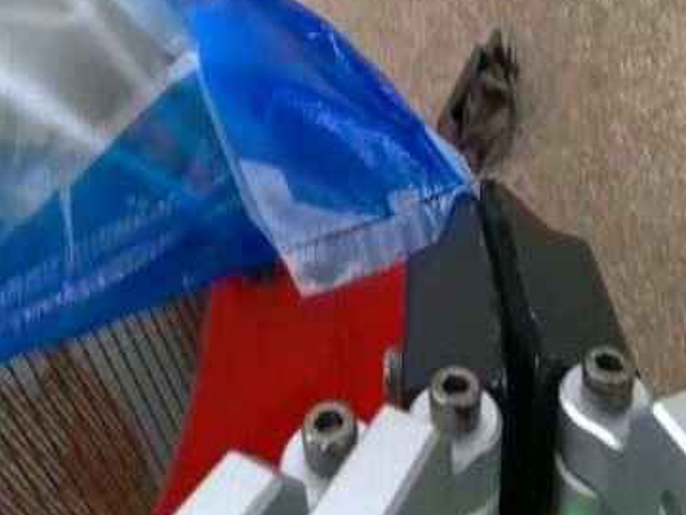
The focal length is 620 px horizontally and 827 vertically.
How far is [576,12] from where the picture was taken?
0.303 metres

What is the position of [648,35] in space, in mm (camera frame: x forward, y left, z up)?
(271, -142, 78)

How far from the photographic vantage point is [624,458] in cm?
8.4

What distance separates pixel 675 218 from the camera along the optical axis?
0.243m

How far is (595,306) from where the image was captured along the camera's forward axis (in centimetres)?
10.2

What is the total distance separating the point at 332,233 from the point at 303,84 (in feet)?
0.084

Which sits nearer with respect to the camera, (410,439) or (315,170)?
(410,439)

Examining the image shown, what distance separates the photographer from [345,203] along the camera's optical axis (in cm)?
13.1

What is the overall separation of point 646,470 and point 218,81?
9.6 centimetres

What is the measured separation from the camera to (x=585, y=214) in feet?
0.899

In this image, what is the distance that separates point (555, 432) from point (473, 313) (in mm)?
19

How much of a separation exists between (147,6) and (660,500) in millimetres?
118

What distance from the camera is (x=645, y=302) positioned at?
9.64 inches

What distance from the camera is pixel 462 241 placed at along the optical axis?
0.392 ft

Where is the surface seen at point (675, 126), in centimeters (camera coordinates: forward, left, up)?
(25.2, -14.4, 4.2)

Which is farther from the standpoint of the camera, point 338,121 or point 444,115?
point 444,115

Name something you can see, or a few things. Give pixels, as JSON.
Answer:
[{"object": "trash bin", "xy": [25, 466]}]

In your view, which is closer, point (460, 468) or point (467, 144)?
point (460, 468)
